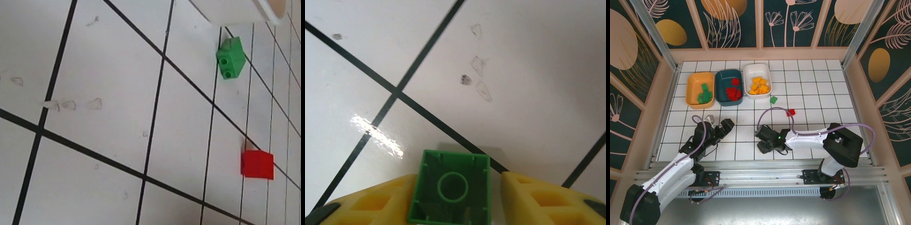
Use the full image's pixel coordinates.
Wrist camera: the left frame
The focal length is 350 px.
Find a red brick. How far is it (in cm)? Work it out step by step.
Location: (257, 163)
Opposite edges: (257, 150), (257, 177)
Span in pixels = 177 − 150 = 27 px
Actual span ≈ 3.1 cm
Depth = focal length × actual span / span in pixels = 350 × 3.1 / 27 = 40.2 cm
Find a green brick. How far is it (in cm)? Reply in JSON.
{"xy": [231, 56], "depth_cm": 36.2}
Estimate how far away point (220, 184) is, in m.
0.355
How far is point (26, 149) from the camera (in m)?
0.174
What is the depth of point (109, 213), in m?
0.220
